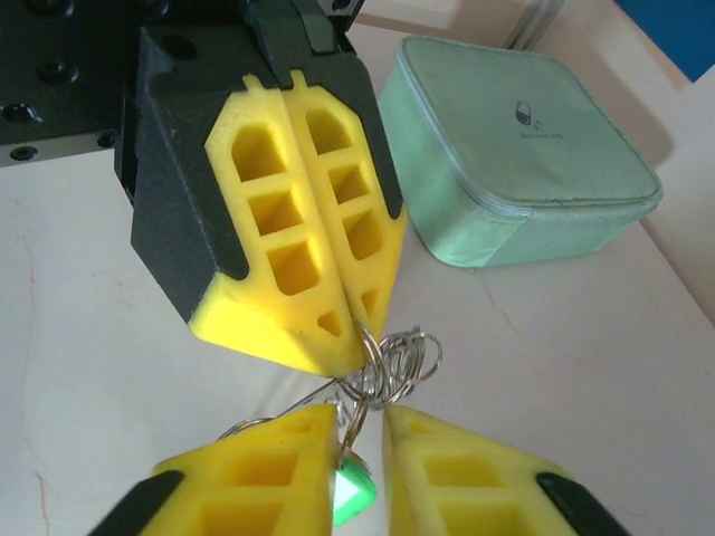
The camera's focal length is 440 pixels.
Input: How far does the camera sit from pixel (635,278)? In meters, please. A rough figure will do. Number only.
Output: 0.50
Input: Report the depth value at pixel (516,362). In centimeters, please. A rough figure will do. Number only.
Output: 38
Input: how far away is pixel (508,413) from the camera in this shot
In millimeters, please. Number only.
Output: 346
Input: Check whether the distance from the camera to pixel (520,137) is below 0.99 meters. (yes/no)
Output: yes
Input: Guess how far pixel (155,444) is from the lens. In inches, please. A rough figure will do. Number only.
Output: 10
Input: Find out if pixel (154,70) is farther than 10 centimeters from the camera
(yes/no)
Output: no
